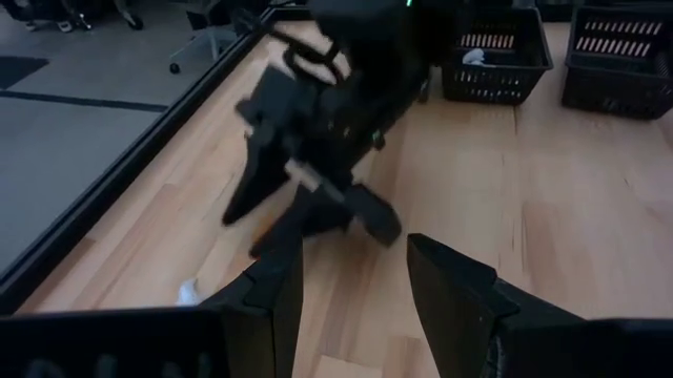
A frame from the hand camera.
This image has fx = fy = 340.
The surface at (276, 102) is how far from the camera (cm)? Its depth is about 22.4 cm.
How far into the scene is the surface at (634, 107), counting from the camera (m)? 0.340 m or so.
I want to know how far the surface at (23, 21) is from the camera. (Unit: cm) 329.1 cm from the camera.
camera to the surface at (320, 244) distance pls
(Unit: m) Looks like 0.286 m.
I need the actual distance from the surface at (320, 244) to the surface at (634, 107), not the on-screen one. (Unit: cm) It comes to 34.3 cm.
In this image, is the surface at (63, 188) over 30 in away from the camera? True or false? True
